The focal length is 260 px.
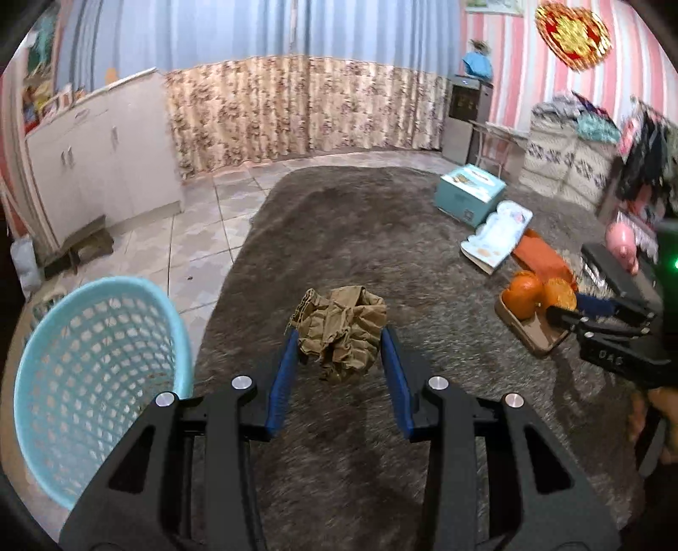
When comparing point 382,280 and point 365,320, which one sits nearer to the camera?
point 365,320

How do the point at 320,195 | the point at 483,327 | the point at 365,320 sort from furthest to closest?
the point at 320,195 > the point at 483,327 > the point at 365,320

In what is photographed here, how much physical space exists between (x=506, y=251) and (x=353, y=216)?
0.638 ft

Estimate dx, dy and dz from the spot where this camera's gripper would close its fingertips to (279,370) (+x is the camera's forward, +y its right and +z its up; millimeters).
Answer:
(-47, -20, 0)

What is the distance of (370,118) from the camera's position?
89.43 inches

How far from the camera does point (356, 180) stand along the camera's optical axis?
0.376 m

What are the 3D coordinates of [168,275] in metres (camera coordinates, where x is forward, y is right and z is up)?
(0.970, -0.736, -0.024)

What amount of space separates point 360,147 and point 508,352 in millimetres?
2629

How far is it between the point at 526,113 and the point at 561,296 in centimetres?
283.3

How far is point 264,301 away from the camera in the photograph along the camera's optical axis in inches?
8.09

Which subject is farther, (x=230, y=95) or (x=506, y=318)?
(x=230, y=95)

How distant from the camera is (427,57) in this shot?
194.9 centimetres

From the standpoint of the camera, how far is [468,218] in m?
0.314

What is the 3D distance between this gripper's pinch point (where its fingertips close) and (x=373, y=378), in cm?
4.9

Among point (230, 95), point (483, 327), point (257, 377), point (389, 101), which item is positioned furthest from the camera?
point (389, 101)

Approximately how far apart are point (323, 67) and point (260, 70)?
543mm

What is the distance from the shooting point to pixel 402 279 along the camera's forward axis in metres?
0.231

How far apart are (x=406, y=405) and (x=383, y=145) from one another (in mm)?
2856

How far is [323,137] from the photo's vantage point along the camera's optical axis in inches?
86.74

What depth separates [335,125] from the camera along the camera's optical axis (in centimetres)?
217.7

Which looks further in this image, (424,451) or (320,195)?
(320,195)

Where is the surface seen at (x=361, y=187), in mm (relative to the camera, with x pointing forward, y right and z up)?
(367, 34, 119)

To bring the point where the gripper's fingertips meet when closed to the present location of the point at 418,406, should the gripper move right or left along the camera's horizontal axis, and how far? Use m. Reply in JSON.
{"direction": "right", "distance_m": 0.024}

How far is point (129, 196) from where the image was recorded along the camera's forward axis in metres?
1.160

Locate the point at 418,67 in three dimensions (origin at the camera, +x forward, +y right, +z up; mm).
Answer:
(2015, 837, 2094)

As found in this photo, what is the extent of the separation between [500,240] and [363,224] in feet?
0.585

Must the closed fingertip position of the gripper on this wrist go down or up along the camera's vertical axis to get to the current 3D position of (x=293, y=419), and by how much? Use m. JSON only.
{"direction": "down", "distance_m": 0.052}
